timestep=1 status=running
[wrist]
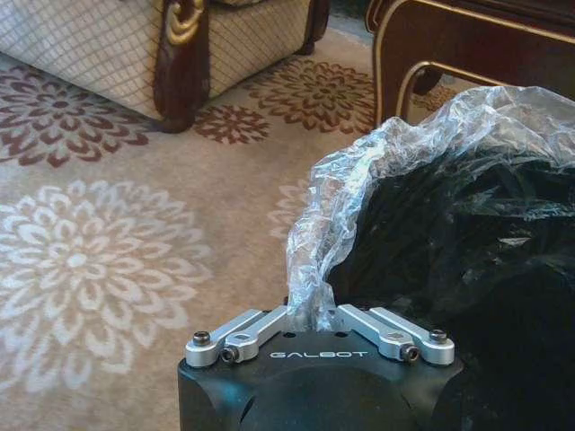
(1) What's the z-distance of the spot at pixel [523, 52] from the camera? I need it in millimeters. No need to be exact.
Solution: Around 593 millimeters.
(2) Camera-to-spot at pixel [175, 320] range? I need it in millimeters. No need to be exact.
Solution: Around 564 millimeters.
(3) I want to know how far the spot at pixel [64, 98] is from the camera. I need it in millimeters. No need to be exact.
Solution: Around 977 millimeters.
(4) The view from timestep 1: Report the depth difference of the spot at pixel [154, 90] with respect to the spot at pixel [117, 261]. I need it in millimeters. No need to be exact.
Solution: Around 185 millimeters.
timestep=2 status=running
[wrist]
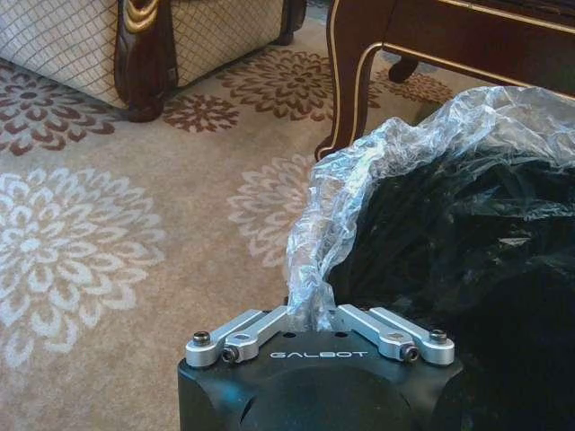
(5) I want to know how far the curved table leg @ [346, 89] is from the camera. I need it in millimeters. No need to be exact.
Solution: Around 763 millimeters.
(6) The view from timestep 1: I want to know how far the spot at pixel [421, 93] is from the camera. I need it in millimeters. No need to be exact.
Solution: Around 1375 millimeters.
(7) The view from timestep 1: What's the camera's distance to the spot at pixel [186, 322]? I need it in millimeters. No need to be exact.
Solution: Around 565 millimeters.
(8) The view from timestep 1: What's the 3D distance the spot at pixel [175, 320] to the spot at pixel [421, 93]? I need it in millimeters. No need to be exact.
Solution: Around 1254 millimeters.
